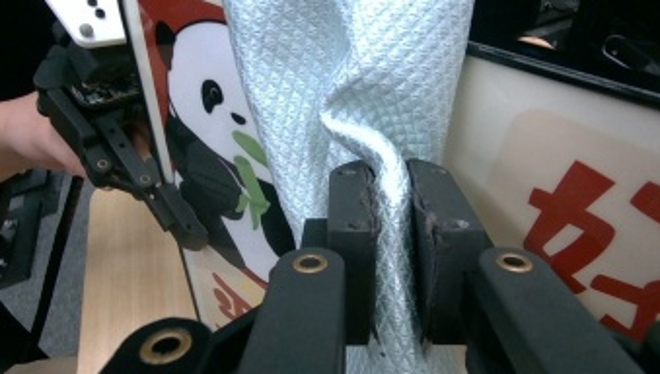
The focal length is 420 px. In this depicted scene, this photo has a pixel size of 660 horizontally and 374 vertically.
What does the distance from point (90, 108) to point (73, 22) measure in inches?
2.04

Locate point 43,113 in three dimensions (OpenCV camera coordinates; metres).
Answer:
(-0.163, -0.042, 0.247)

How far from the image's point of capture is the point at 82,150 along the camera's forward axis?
23.4cm

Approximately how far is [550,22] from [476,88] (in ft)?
5.834

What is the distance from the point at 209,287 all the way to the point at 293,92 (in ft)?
0.679

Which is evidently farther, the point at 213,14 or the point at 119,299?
the point at 119,299

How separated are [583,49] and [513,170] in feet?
5.445

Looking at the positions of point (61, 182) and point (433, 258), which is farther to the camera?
point (61, 182)

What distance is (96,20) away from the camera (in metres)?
0.203

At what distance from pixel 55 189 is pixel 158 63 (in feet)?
4.898

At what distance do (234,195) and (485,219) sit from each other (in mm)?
131

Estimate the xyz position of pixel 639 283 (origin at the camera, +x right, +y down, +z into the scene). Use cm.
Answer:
(7.2, 2.2, 9.4)

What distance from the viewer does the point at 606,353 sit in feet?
0.168

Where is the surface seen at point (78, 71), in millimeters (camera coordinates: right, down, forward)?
(-129, -60, 222)

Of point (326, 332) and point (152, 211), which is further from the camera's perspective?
point (152, 211)

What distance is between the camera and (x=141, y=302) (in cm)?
40.6

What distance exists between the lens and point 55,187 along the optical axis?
1.436m

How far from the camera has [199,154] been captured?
0.205 m

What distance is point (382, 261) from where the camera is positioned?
8.7cm

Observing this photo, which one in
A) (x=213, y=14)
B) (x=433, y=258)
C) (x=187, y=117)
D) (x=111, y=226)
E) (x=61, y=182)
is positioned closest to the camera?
(x=433, y=258)

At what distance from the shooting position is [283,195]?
0.402ft

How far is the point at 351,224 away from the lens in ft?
0.255

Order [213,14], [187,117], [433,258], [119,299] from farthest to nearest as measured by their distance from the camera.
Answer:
[119,299] > [187,117] > [213,14] > [433,258]
